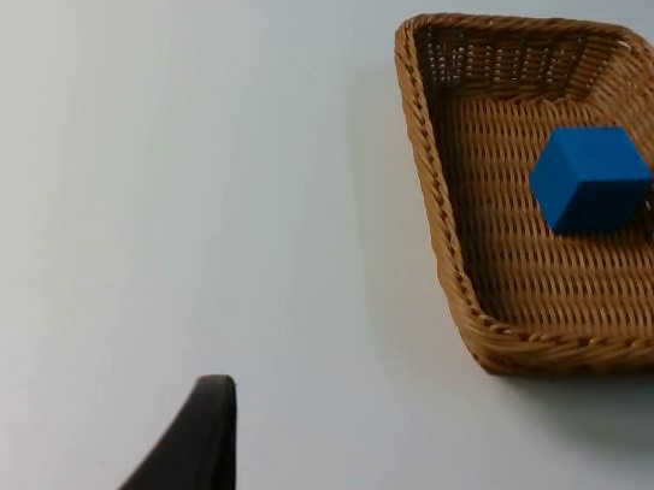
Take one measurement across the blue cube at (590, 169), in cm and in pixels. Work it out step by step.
Physical span: about 7.1 cm
Opposite edges: (590, 127), (590, 232)
Apparent span = 232 - 127 = 105 px
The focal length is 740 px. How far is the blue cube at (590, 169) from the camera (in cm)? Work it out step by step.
Depth = focal length * physical span / apparent span = 740 * 7.1 / 105 = 50.0 cm
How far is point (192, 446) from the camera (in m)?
0.087
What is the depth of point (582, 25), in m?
0.575
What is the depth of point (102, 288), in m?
0.466
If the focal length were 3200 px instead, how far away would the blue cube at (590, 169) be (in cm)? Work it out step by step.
Depth = focal length * physical span / apparent span = 3200 * 7.1 / 105 = 216.4 cm
